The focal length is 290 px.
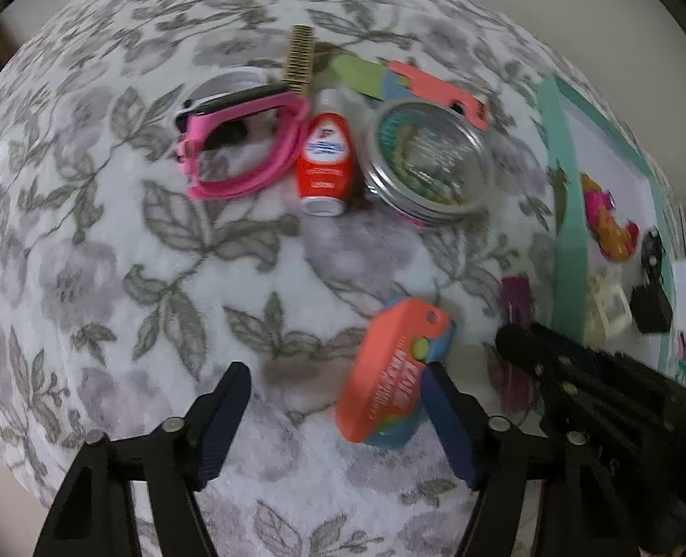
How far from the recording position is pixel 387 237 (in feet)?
0.486

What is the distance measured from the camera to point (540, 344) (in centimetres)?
11.3

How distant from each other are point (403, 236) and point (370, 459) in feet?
0.392

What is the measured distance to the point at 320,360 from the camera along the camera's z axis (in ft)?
0.442

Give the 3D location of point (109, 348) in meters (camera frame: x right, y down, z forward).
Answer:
(-0.126, 0.036, 0.116)

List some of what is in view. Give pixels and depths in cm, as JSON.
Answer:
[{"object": "coral box", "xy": [391, 373], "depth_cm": 11.7}, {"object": "red bottle", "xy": [327, 165], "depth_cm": 12.8}]

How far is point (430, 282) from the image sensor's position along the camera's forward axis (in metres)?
0.149

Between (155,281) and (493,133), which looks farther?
(493,133)

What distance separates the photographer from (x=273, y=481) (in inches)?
4.78

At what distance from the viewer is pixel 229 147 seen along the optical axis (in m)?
0.142

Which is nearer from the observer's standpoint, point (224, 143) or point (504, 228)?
point (224, 143)

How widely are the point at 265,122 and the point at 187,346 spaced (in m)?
0.129

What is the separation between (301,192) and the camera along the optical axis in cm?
13.0

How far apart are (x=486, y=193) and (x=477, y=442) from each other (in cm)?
11.0

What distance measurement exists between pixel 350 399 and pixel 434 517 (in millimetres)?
111

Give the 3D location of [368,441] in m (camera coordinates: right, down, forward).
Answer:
(0.012, 0.070, 0.112)

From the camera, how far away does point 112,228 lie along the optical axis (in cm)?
12.5

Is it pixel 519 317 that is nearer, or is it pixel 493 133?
pixel 519 317
